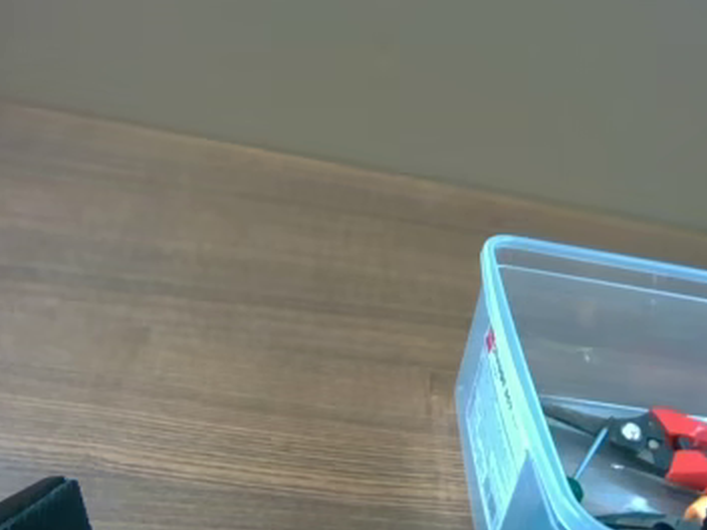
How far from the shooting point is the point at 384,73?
582 mm

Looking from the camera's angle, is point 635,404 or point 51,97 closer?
point 635,404

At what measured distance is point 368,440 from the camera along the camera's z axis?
0.33 meters

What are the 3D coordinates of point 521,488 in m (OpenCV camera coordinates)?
(0.061, 0.081, 0.230)

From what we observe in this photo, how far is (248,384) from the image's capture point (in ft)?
1.15

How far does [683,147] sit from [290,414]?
1.587ft

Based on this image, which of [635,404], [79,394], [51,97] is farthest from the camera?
[51,97]

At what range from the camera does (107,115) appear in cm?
60.9

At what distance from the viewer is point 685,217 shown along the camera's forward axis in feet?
2.13

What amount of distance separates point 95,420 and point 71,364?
0.04 meters

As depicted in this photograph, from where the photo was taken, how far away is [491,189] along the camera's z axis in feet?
2.09

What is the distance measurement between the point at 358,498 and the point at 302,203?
0.29 meters

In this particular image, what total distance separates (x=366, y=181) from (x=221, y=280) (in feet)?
0.70

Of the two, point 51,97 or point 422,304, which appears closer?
point 422,304

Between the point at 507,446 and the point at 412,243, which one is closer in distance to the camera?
the point at 507,446

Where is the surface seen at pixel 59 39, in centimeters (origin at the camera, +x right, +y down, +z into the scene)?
(-25.0, -19.3, 57.8)

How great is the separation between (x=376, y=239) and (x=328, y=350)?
145 mm

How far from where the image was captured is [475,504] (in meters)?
0.30

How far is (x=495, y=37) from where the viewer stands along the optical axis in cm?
56.1

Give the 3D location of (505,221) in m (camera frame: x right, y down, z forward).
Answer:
(0.137, -0.039, 0.582)

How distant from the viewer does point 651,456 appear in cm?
33.8

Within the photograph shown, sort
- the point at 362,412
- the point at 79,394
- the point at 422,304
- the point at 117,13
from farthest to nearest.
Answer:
the point at 117,13 → the point at 422,304 → the point at 362,412 → the point at 79,394

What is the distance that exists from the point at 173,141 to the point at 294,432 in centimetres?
35.1
